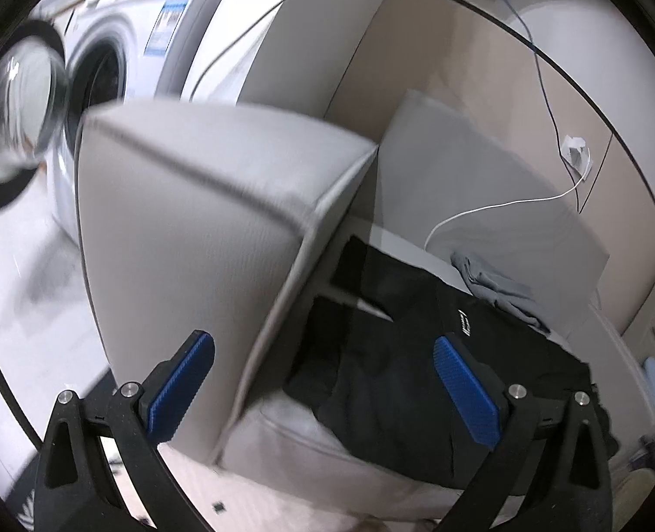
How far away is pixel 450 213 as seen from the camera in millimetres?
688

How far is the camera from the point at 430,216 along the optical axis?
2.301ft

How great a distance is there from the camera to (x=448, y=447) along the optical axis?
0.233 meters

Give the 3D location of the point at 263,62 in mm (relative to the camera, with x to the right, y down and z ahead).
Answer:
(-122, -388, 394)

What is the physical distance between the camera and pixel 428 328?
39.7 centimetres

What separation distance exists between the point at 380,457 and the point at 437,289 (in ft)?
1.169

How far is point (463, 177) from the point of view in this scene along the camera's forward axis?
0.644m

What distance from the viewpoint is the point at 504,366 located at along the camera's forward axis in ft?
1.212

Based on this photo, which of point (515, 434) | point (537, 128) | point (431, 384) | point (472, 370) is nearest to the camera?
point (515, 434)

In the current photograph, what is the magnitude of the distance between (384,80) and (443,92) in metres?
0.201

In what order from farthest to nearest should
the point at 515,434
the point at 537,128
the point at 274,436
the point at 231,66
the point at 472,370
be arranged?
the point at 537,128
the point at 231,66
the point at 274,436
the point at 472,370
the point at 515,434

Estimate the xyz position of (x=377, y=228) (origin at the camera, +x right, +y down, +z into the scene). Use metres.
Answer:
(0.140, -0.105, 0.735)

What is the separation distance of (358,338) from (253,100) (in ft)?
1.585

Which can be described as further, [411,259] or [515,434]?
[411,259]

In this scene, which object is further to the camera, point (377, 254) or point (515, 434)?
point (377, 254)

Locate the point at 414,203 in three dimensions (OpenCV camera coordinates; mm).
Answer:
(237, -171, 696)

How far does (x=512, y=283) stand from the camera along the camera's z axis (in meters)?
0.704

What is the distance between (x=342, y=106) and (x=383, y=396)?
32.98 inches

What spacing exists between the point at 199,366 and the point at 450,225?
0.744 m

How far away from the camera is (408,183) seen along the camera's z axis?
2.228ft

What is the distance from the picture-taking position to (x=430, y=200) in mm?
685

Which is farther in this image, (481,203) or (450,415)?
(481,203)

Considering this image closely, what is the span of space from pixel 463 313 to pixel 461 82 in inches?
29.33
